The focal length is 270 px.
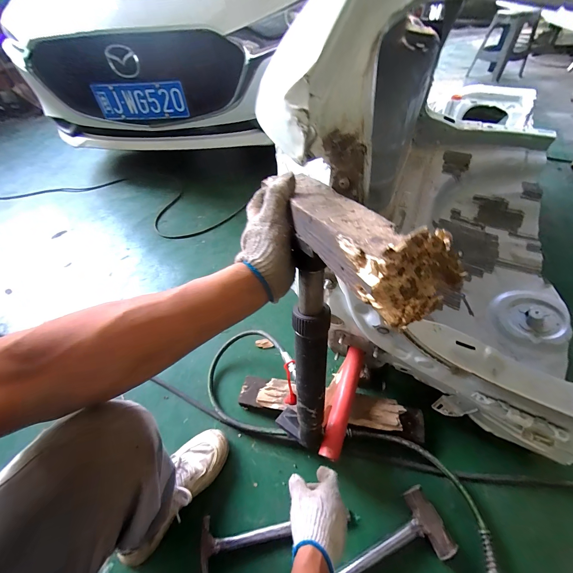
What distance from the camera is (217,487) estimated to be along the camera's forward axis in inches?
23.68

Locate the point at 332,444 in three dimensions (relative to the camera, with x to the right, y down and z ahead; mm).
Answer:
(94, 322, 543)

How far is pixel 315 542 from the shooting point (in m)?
0.351

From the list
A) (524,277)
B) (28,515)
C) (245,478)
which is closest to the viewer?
(28,515)

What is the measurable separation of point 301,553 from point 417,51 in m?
1.016

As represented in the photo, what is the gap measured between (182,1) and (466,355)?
155.5 cm

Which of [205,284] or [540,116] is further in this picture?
[540,116]

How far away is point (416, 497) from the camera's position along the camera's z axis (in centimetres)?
54.6

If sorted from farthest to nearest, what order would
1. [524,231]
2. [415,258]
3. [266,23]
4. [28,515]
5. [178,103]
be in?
[178,103], [266,23], [524,231], [28,515], [415,258]

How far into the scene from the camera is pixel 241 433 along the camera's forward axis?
2.178 ft

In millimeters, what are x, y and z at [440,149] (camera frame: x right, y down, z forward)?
(619, -550, 1069)

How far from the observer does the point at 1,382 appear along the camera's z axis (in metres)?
0.219

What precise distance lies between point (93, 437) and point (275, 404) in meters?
0.452

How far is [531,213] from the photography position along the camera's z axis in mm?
951

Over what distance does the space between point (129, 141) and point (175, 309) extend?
1.747 meters

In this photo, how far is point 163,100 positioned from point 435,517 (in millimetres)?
1849

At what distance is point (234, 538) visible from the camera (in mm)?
533

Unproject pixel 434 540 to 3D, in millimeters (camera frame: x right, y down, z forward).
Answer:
(277, 476, 498)

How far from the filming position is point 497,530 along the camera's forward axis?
0.537 metres

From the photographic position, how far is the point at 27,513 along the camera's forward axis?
0.224 m

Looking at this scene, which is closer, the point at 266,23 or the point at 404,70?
the point at 404,70

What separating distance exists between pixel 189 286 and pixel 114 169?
2.277 meters

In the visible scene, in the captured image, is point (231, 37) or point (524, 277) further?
point (231, 37)
